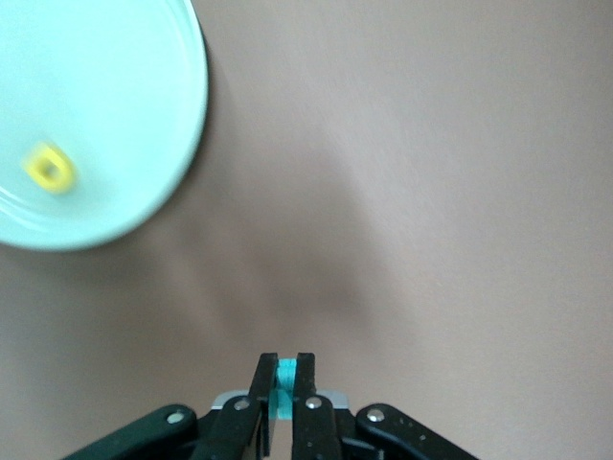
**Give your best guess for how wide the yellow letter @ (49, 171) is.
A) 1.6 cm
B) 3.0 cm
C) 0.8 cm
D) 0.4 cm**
B

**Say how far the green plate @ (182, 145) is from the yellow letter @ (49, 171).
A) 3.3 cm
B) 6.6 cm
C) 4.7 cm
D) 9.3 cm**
D

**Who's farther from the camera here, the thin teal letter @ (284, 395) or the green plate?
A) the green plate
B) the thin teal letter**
A

